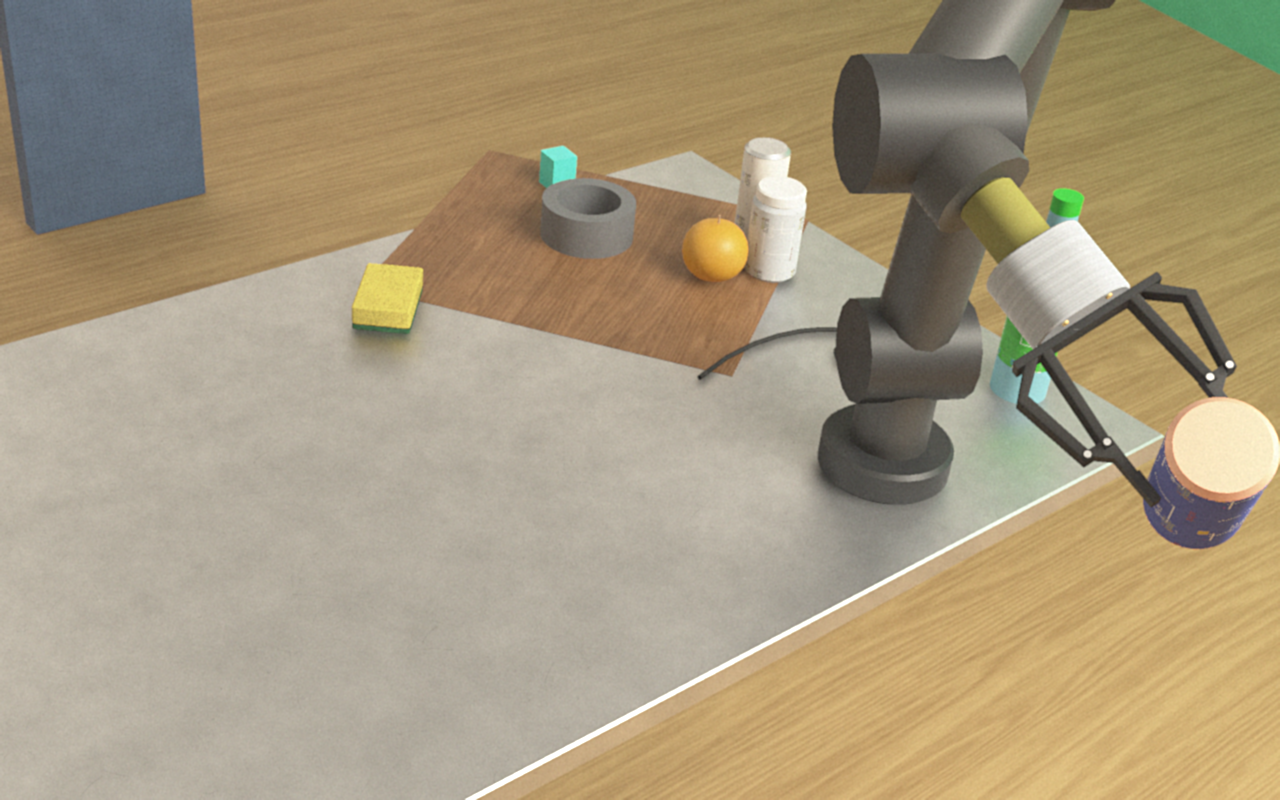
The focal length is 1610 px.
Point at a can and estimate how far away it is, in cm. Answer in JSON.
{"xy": [1211, 472], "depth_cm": 96.2}
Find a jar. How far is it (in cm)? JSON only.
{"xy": [775, 229], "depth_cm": 181.2}
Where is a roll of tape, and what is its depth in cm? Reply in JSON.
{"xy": [587, 218], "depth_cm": 184.7}
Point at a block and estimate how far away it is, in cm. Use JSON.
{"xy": [557, 165], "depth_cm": 197.7}
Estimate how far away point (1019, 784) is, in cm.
236.5
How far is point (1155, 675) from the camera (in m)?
2.585
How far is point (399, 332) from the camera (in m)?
1.699
